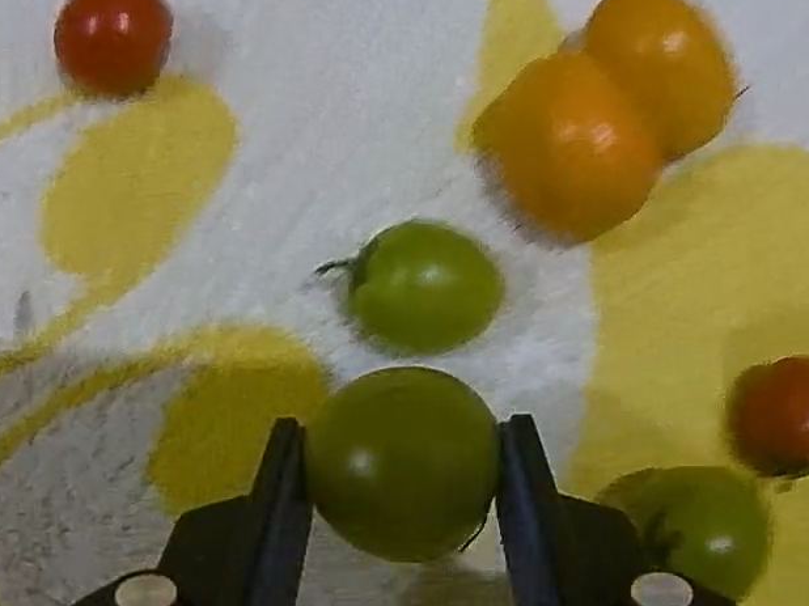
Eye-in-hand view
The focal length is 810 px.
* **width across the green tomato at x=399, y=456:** 1.1 inches
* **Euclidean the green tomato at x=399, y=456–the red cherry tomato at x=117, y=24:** 4.7 inches
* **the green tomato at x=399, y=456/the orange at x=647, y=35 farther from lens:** the orange
